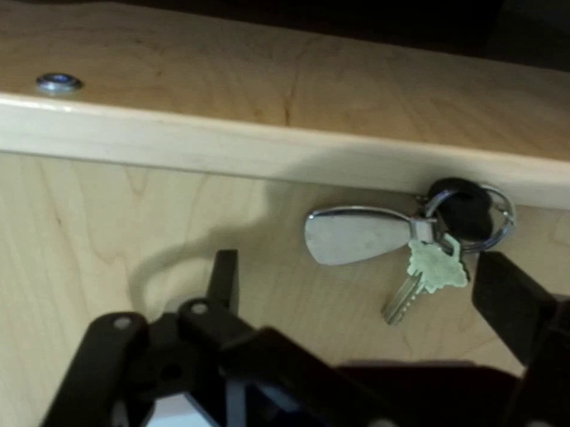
**Question:** Which one's further back, the nightstand located at (35, 255) or point (64, 34)? Answer in a sentence.
**Answer:** Between the nightstand located at (35, 255) and point (64, 34), the one lying at greater depth is point (64, 34).

**Question:** Work out how far the keys located at (438, 267) is from the camera's viewpoint. (Unit: mm) A rough figure will do. Answer in a sentence.
**Answer:** In camera coordinates, the keys located at (438, 267) have a depth of 164 mm.

**Question:** Estimate the distance that separates the nightstand located at (35, 255) and the keys located at (438, 267). (Unit: mm) A rough figure will do. Answer in a sentence.
**Answer:** A straight line from the nightstand located at (35, 255) to the keys located at (438, 267) would be 148 mm long.

